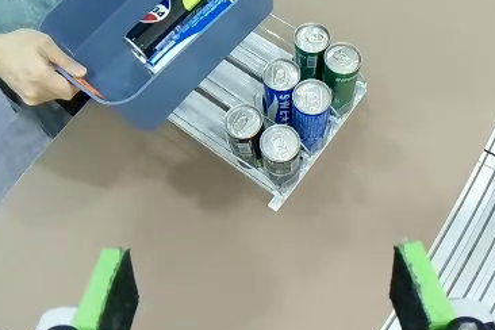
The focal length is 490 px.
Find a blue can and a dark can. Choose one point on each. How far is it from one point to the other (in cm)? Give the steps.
Blue can: pixel (311, 95), depth: about 62.9 cm
Dark can: pixel (281, 72), depth: about 64.7 cm
Gap across the image: about 4.9 cm
Depth gap = 64.7 - 62.9 = 1.8 cm
Total distance = sqrt(gap across the image^2 + depth gap^2) = sqrt(4.9^2 + 1.8^2) = 5.2 cm
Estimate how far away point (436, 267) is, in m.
0.77
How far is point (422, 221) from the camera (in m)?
0.68
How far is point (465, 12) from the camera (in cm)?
85.3
